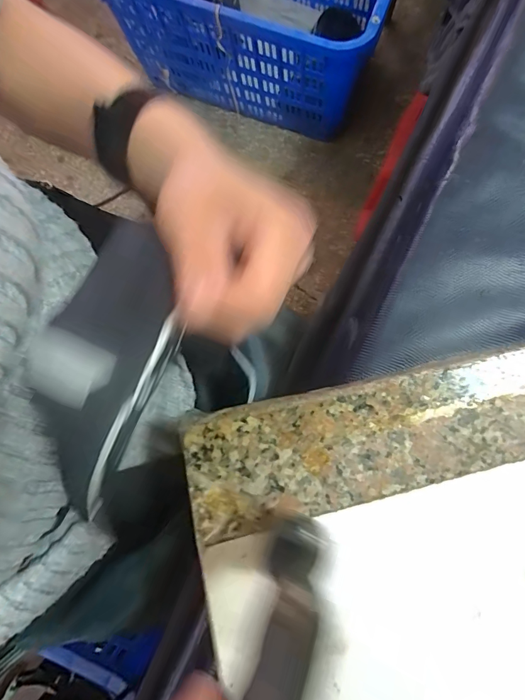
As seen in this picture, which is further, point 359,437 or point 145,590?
point 145,590

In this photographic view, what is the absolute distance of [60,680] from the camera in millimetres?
724

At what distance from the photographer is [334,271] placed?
964 mm

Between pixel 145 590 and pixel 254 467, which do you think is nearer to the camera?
pixel 254 467

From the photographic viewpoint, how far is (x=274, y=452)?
0.218 m

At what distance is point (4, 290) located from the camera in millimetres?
163

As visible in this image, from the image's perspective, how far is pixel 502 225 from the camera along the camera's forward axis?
0.231 m

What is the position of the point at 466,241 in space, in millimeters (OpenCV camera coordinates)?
(133, -70, 235)

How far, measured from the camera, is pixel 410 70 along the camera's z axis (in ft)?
3.307

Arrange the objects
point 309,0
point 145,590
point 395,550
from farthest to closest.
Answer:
point 309,0
point 145,590
point 395,550

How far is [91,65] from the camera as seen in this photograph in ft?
0.784

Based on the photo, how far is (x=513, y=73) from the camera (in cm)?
24.6

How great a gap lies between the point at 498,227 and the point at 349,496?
187 mm

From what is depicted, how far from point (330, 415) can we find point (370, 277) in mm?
156

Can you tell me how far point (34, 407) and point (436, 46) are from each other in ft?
2.750

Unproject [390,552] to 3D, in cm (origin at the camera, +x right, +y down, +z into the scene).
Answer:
(6.6, 10.0, 20.5)

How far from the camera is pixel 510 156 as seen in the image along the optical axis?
0.236 metres

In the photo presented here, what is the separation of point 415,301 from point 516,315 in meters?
0.062

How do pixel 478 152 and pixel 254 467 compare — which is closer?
pixel 254 467

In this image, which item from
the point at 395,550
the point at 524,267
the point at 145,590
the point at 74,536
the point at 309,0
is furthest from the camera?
the point at 309,0

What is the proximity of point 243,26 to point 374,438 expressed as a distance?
2.846 ft

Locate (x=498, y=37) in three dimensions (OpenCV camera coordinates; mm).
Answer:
(190, -251, 272)

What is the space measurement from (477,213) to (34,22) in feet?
0.991
